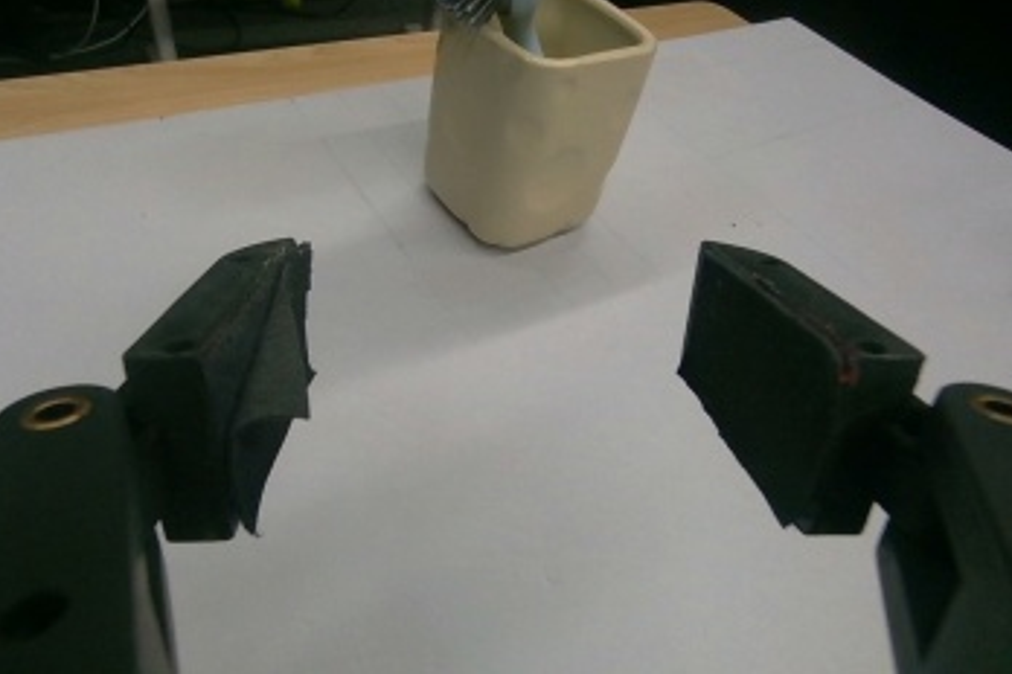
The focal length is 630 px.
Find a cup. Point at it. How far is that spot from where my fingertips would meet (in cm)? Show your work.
Where the fingertips would meet: pixel (493, 298), depth ≈ 10.8 cm
Cup: pixel (536, 114), depth ≈ 27.1 cm
Ahead = object depth − fingertip depth = 27.1 − 10.8 = 16.3 cm
Right of the fingertips ≈ 2.6 cm
Down from the fingertips ≈ -8.6 cm
Total distance = √(ahead² + right² + down²) = √(16.3² + 2.6² + (-8.6)²) = 18.6 cm
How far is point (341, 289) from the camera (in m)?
0.303
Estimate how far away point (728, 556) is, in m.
0.243
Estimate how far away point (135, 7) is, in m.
1.658
